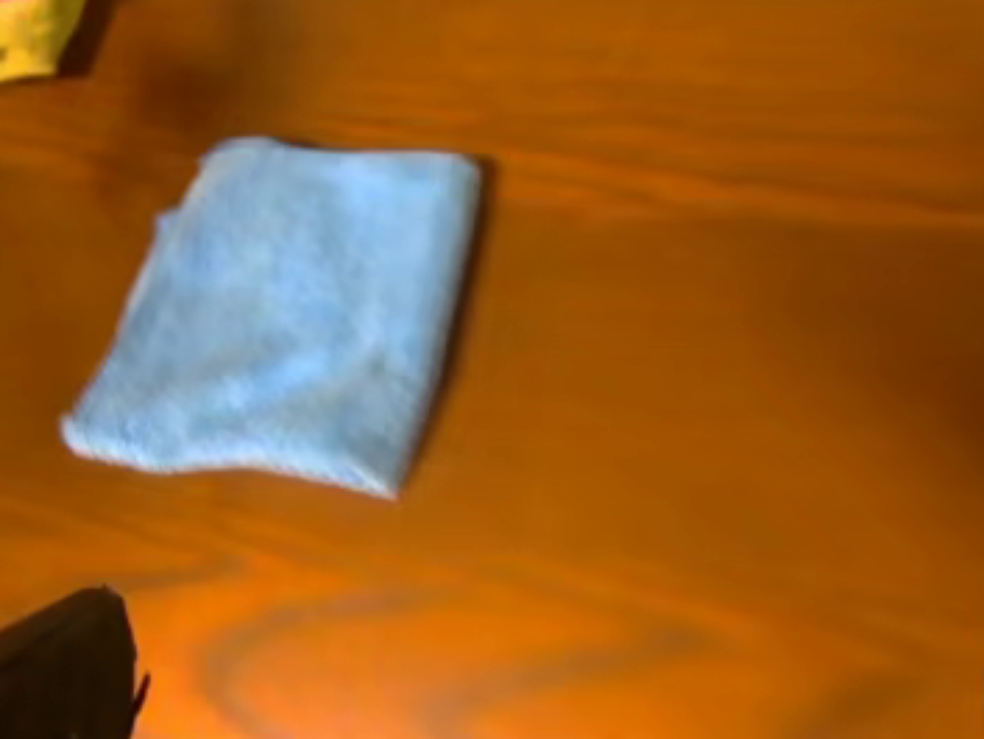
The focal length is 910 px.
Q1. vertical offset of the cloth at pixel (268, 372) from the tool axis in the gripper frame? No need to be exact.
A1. Down 103 millimeters

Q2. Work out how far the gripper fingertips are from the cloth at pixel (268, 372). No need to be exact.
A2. Roughly 319 millimeters

